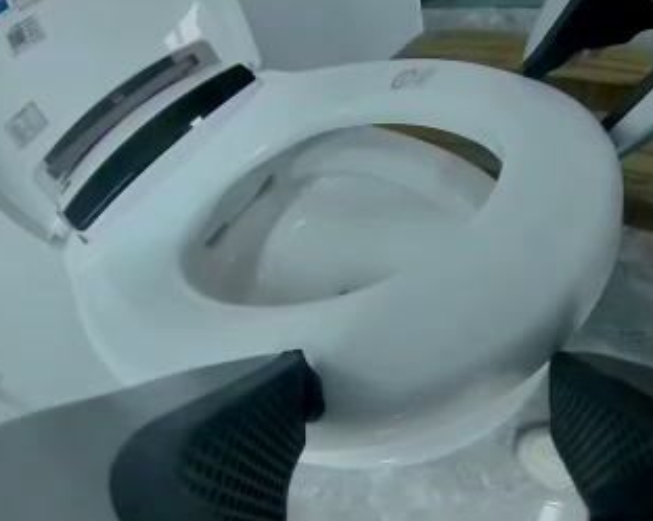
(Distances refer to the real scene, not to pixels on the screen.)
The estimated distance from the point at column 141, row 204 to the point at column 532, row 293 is 379mm.
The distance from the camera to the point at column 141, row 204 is 345mm.
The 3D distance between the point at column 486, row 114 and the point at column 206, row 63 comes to 489mm.
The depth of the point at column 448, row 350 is 87mm.
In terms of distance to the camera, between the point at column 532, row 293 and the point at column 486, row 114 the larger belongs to the point at column 486, row 114.
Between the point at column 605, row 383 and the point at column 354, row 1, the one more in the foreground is the point at column 605, row 383.
